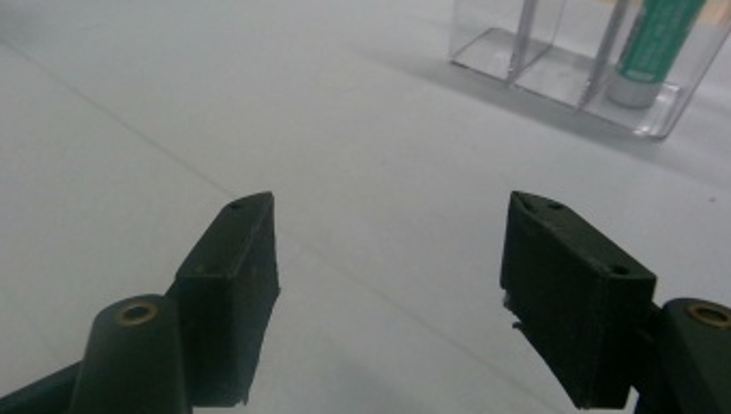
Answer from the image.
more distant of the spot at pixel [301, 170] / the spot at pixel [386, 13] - the spot at pixel [386, 13]
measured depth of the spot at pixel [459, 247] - 0.194 metres
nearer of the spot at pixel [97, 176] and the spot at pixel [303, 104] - the spot at pixel [97, 176]
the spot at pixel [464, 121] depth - 0.249 metres
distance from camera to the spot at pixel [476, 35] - 0.265 metres
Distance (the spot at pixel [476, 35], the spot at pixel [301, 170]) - 0.130 metres
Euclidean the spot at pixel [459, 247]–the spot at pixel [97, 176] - 0.179 metres
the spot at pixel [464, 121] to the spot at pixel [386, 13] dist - 0.132 metres
